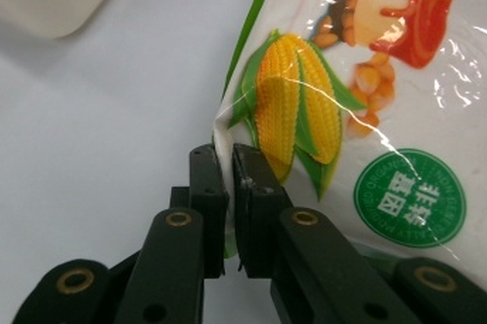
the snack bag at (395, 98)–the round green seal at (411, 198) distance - 2.9 cm.
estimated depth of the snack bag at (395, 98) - 8.8 cm.
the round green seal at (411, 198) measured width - 3.0 cm.
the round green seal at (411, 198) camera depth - 8.5 cm.
